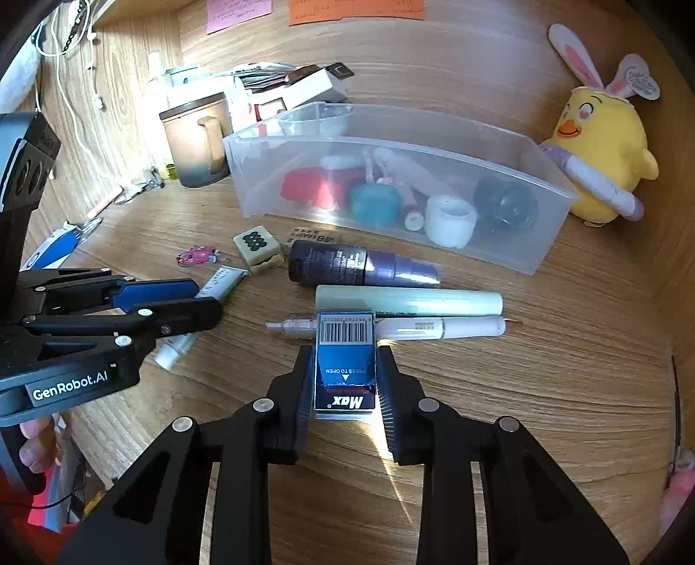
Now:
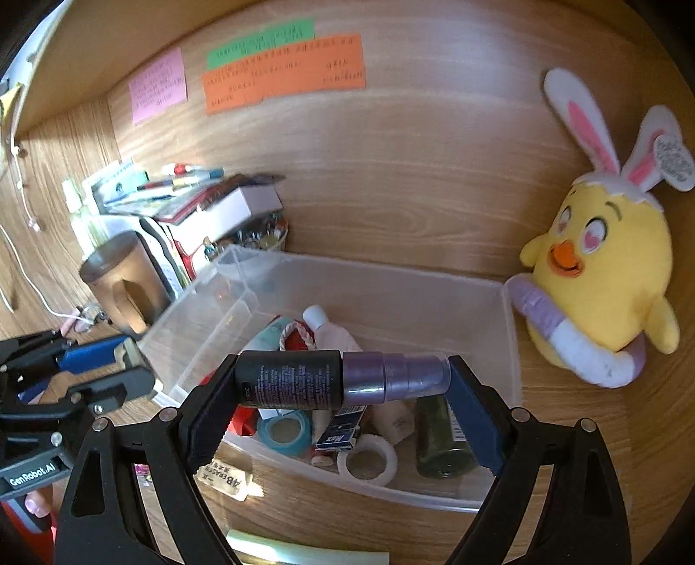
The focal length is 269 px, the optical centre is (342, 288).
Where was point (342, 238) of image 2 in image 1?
hidden
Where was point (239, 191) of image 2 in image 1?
[323, 71]
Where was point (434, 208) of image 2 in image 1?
[470, 106]
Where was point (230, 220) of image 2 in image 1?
[310, 92]
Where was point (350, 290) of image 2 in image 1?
[417, 133]
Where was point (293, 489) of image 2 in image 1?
[385, 250]
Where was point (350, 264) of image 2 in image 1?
[419, 110]
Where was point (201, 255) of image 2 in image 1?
[273, 123]
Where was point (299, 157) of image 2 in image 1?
[367, 60]
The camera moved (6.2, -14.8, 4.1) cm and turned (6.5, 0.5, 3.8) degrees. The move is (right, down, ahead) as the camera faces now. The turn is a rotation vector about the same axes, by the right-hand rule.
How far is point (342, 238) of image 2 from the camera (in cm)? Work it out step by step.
In image 1: hidden, so can't triangulate
Estimated depth ~ 33.2 cm
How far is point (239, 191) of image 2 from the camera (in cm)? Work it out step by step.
In image 1: (323, 71)
Lens distortion: too large to triangulate
Estimated depth ~ 25.2 cm
